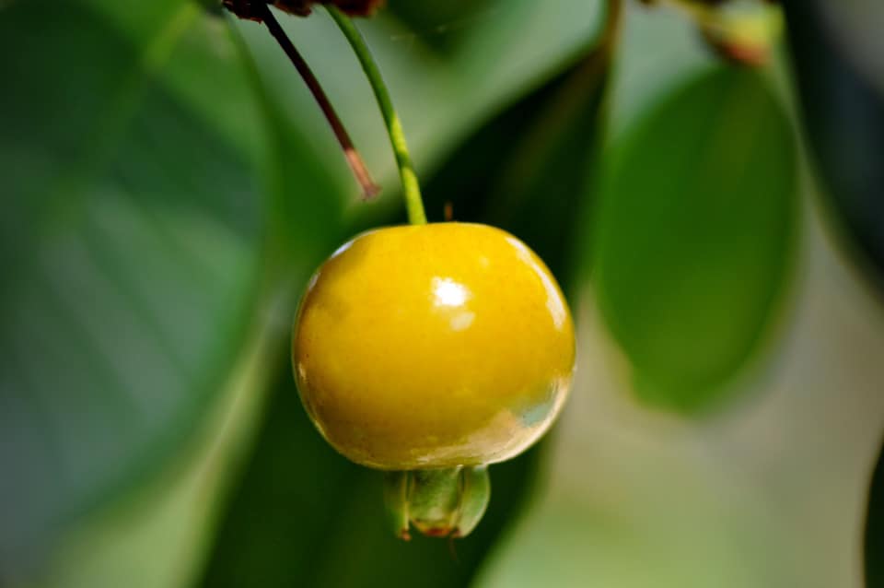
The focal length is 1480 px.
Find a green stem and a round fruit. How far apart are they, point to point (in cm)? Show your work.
Green stem: pixel (389, 116), depth ≈ 10.5 cm
Round fruit: pixel (433, 347), depth ≈ 9.8 cm
Offset in the image plane ≈ 1.7 cm
Depth offset = 10.5 − 9.8 = 0.7 cm
Distance = √(offset in the image plane² + depth offset²) = √(1.7² + 0.7²) = 1.8 cm
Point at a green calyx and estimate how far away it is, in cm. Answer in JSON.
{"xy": [437, 500], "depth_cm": 10.6}
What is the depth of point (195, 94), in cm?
13.5
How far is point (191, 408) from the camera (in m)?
0.133
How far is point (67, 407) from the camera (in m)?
0.130
